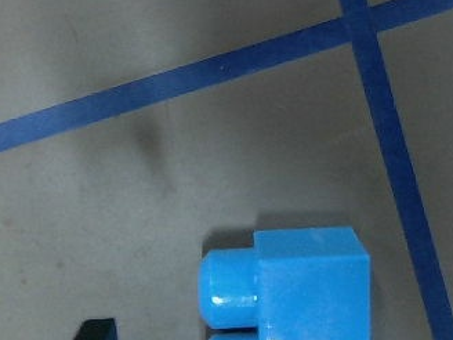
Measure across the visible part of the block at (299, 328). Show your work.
Real span ≈ 5.3 cm
Opposite edges: (213, 328), (369, 328)
Apparent span = 369 - 213 = 156 px
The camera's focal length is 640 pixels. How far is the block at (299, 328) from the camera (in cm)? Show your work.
Distance = focal length · real span / apparent span = 640 · 5.3 / 156 = 21.7 cm
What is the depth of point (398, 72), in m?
0.237
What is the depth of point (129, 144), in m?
0.234
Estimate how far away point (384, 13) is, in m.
0.234
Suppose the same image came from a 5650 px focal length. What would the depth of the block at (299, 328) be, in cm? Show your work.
Distance = focal length · real span / apparent span = 5650 · 5.3 / 156 = 192.0 cm
